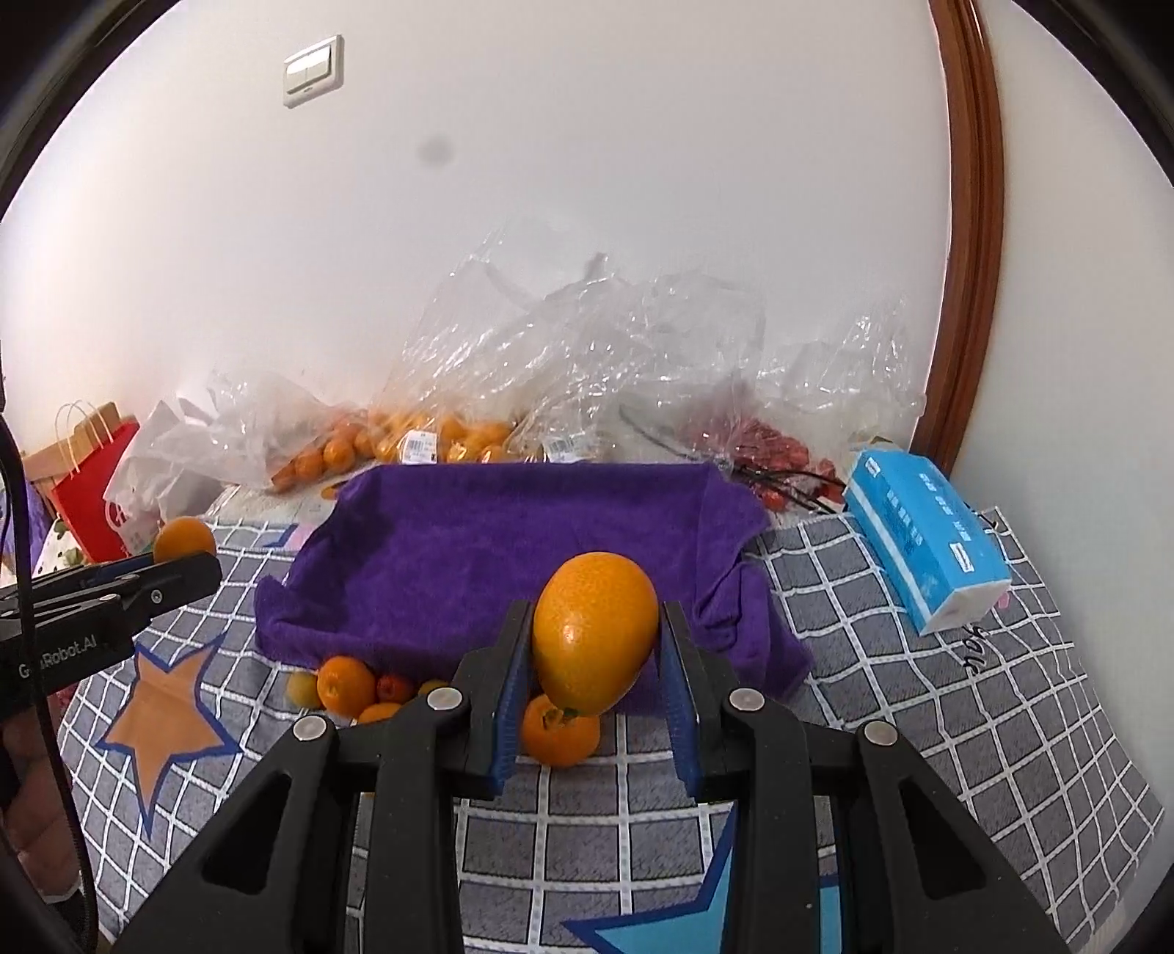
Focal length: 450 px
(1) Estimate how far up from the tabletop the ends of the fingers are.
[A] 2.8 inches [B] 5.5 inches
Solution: B
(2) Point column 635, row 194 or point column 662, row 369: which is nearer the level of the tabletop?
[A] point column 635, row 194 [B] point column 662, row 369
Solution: B
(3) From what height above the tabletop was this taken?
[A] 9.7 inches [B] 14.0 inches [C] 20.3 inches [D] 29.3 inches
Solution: A
